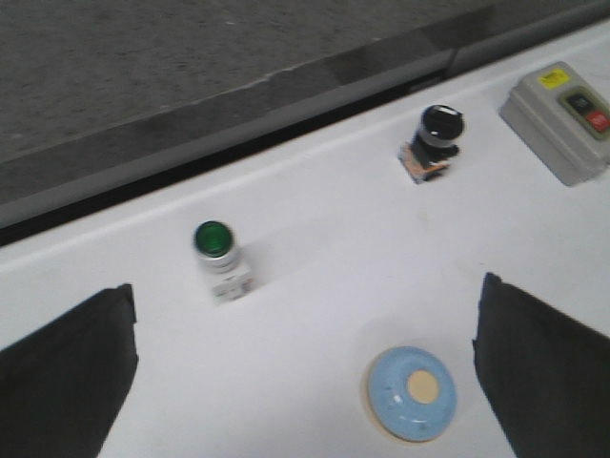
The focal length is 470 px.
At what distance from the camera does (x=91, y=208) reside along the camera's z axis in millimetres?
361

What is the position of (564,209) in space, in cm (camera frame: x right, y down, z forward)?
(22.8, 0.0, 41.7)

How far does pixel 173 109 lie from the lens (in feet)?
0.987

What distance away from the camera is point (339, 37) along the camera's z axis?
1.142 ft

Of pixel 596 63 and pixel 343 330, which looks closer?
pixel 343 330

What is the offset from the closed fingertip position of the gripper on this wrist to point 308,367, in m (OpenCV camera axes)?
(0.002, 0.077, 0.211)

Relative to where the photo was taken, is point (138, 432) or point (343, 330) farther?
point (343, 330)

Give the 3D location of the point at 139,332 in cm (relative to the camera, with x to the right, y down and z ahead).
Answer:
(-11.4, 8.4, 32.4)

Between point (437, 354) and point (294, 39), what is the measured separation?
0.251 metres

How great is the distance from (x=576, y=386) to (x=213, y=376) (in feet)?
0.897

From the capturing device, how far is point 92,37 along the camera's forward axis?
1.053ft

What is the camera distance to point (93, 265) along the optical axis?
0.342 meters

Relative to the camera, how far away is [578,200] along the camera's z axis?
42.2cm

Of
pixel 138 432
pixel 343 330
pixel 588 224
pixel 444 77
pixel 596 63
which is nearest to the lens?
pixel 138 432

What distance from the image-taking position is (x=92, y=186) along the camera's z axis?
0.344 m

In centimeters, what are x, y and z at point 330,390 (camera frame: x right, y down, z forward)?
(1.7, 12.3, 32.2)

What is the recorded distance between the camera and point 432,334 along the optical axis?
0.351 m

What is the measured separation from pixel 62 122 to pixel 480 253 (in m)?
0.320

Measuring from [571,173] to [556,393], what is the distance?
0.381 metres

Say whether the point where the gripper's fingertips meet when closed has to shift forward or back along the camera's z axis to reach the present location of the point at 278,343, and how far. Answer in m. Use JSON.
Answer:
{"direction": "forward", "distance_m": 0.216}

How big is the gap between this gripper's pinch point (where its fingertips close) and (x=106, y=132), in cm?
22.5

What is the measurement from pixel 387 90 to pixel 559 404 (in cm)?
37.1

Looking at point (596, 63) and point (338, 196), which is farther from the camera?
point (596, 63)

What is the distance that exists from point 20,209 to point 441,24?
33.7cm

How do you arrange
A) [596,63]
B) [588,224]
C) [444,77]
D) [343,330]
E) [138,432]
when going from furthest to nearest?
[596,63] > [444,77] > [588,224] > [343,330] > [138,432]

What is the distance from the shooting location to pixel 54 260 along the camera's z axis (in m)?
0.341

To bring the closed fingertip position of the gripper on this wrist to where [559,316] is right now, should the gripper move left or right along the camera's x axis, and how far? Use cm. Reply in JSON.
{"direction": "right", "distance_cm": 5.0}
